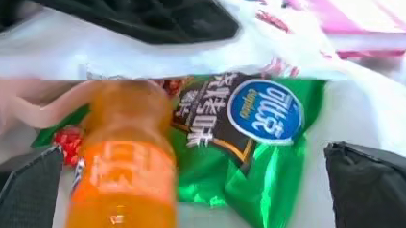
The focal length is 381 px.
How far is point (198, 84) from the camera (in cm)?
23.2
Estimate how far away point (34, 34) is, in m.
0.13
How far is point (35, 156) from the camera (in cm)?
8.7
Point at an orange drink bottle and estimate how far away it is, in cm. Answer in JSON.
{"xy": [117, 187], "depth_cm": 17.4}
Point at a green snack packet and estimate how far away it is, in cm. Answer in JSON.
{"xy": [255, 145], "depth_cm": 20.1}
